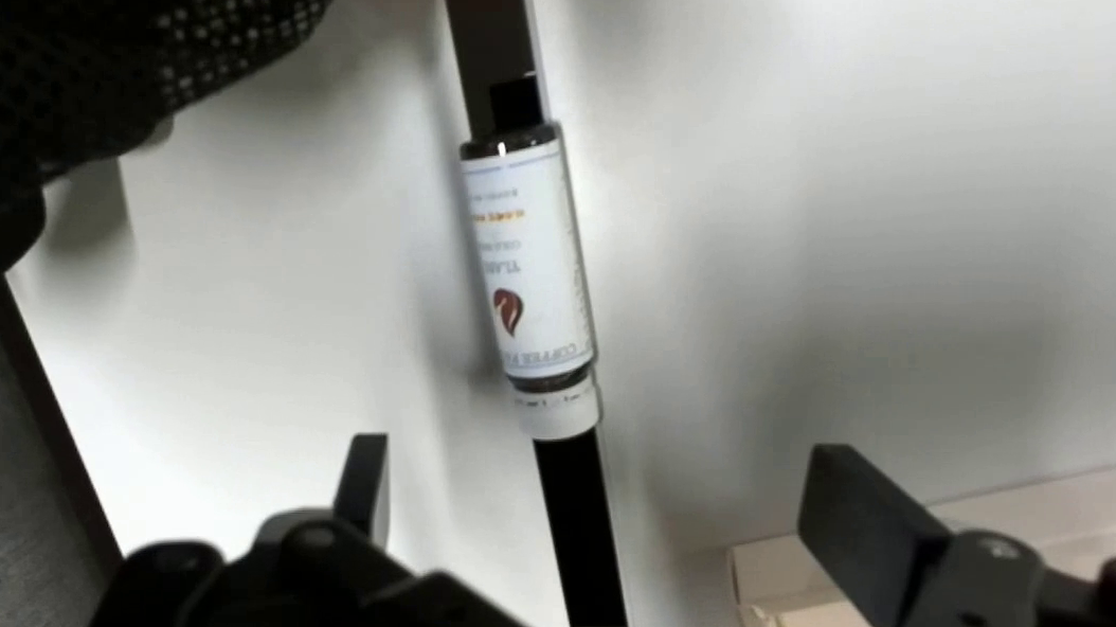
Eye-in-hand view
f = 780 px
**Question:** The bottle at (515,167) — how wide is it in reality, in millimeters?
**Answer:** 24 mm

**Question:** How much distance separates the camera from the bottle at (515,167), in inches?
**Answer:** 7.1 in

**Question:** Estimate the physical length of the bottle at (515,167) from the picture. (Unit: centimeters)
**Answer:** 9.2 cm

